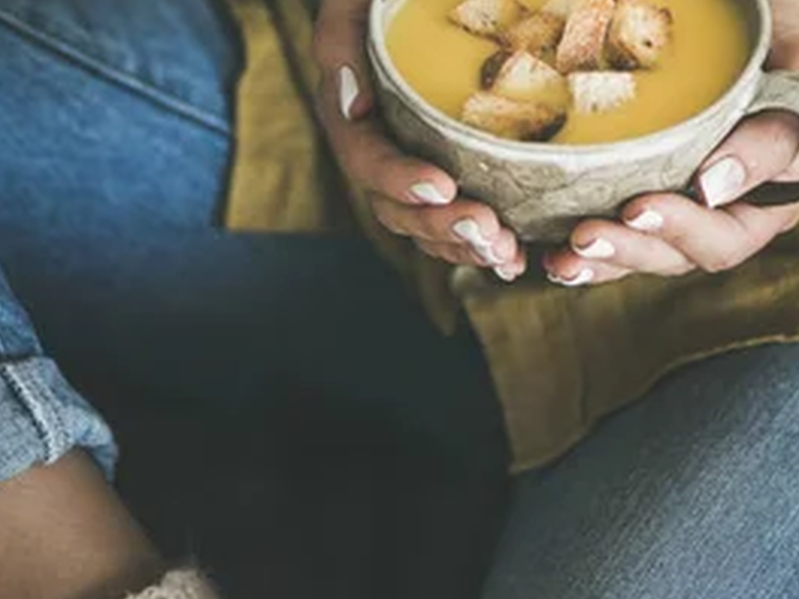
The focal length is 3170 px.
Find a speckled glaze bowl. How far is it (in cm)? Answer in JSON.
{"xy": [594, 164], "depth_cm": 97.3}
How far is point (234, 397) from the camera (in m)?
1.307
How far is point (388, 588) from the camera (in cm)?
126.4
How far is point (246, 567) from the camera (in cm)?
126.0
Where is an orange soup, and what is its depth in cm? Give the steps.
Location: (558, 55)
Edges: (388, 40), (749, 43)
Size in pixels = √((749 − 388)² + (43 − 40)²) = 361 px
Real size ≈ 11.6 cm
Distance from the camera = focal length × real size / size in pixels = 3170 × 11.6 / 361 = 101.9 cm
